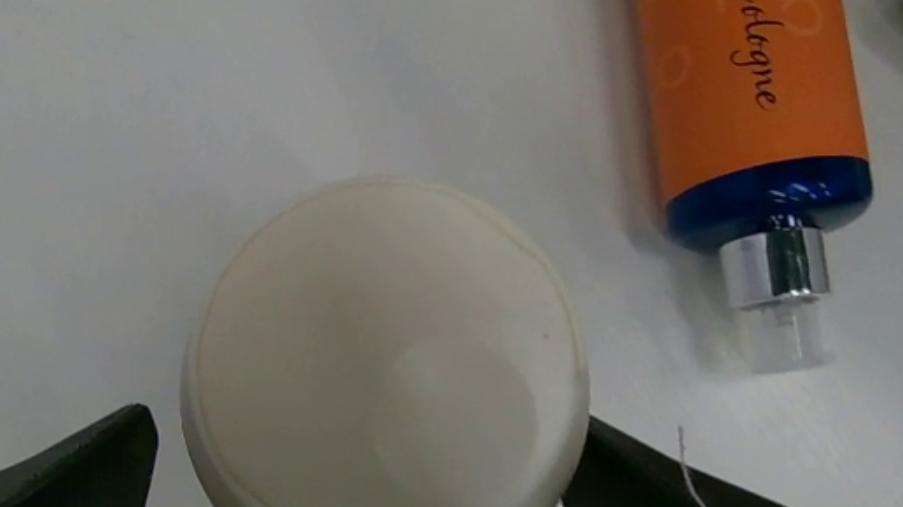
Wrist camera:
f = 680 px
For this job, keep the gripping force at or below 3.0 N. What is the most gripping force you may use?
3.0 N
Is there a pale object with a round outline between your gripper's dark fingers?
Yes, a pale round object is between the dark fingers.
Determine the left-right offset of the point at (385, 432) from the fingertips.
About 0.4 cm to the right.
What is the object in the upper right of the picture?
It is a blue bottle with an orange label.
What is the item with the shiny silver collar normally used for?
Giving a pleasant scent
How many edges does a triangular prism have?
Nine edges
